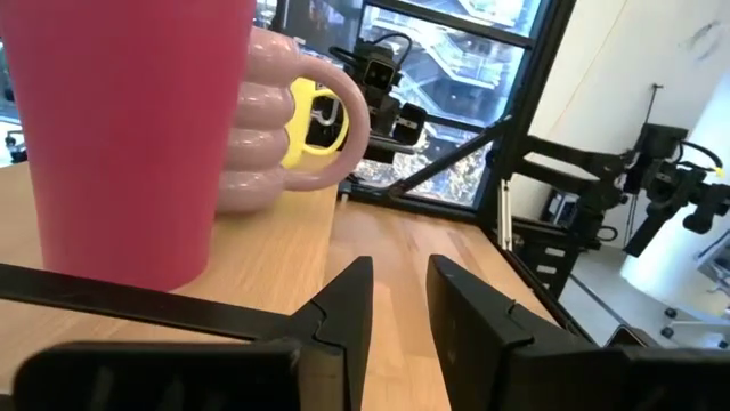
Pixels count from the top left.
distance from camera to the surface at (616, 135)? 2828 mm
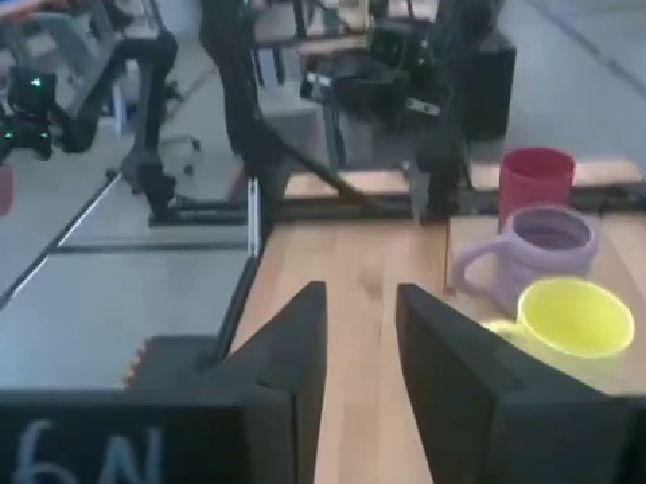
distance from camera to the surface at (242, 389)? 61 mm
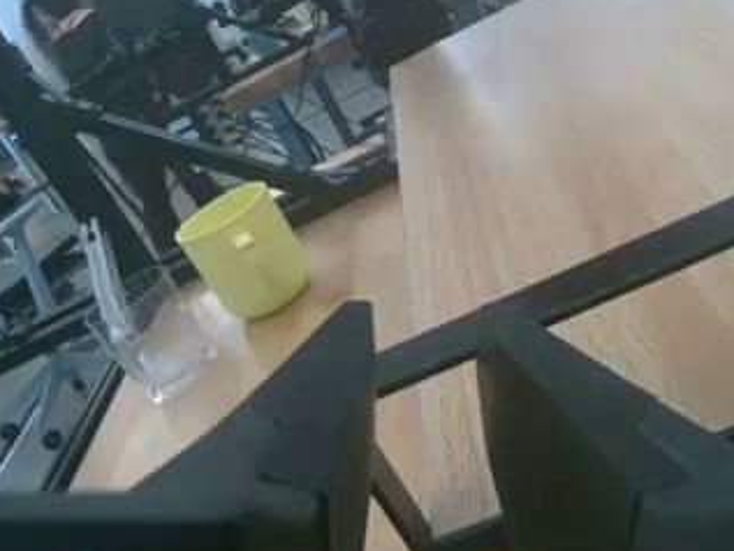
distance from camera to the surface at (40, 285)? 2650 mm
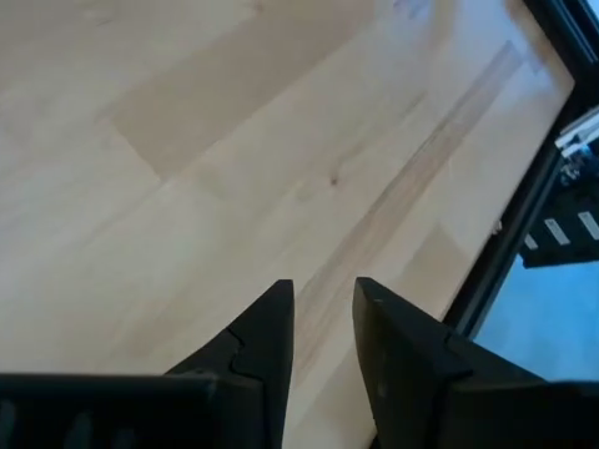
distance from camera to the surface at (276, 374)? 69 mm
